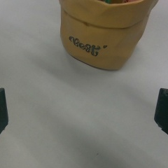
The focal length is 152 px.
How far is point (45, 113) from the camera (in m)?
0.15
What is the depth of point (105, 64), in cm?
14.9
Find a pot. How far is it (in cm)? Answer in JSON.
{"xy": [103, 34], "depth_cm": 11.8}
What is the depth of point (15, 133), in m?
0.14
